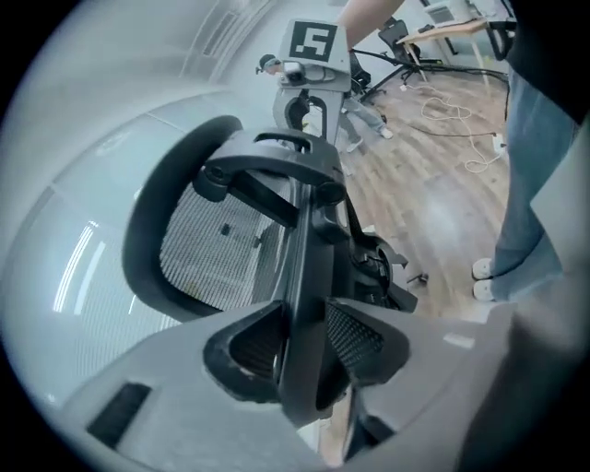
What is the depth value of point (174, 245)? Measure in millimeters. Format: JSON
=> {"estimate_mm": 626}
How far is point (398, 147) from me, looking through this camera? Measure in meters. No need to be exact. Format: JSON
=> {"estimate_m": 1.17}
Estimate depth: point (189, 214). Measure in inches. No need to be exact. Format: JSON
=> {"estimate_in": 30}
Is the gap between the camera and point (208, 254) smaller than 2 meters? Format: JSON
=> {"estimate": true}
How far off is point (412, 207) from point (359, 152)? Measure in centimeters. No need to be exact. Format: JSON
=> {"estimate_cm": 120}
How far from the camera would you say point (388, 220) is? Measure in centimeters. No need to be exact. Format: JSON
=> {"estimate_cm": 105}
